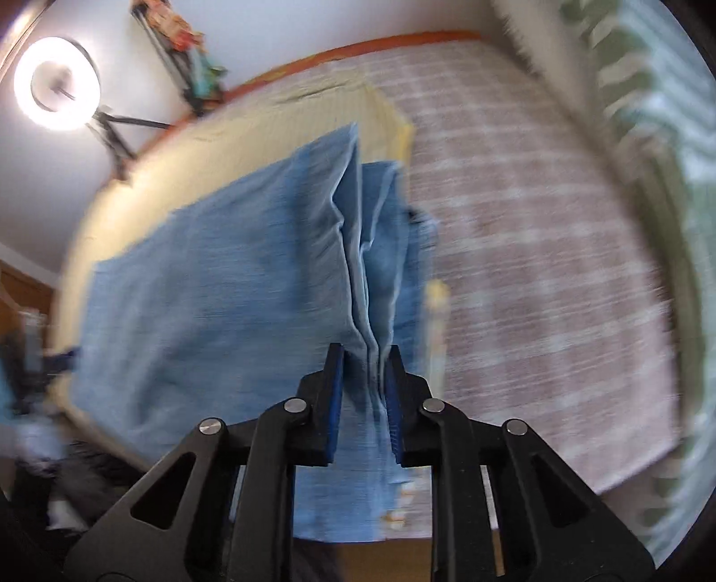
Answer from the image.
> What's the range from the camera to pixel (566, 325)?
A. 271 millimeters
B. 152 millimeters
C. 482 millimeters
B
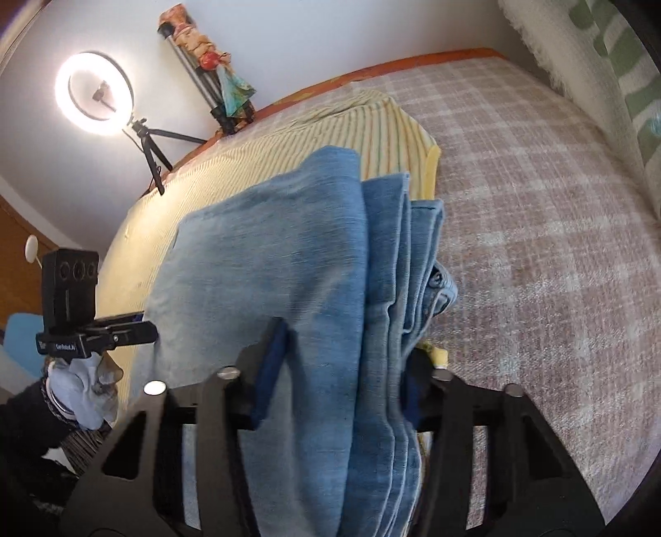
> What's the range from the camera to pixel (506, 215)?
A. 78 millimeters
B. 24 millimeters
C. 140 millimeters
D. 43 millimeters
C
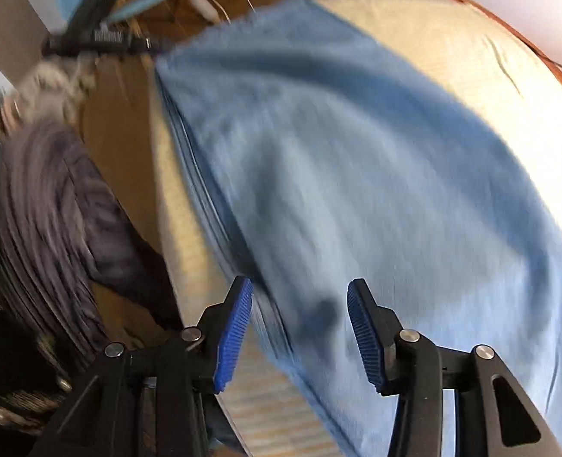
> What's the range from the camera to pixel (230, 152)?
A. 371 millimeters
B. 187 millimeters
B
